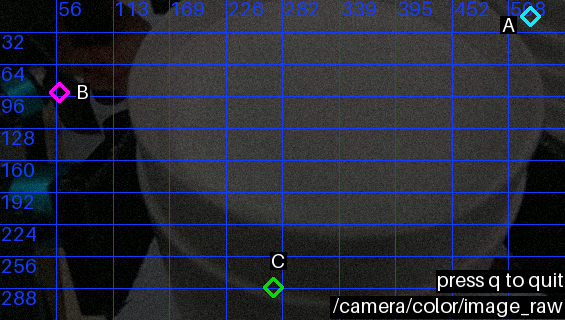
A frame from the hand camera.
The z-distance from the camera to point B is 145 mm.
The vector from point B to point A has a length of 163 mm.
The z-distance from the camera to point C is 62 mm.
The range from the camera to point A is 141 mm.
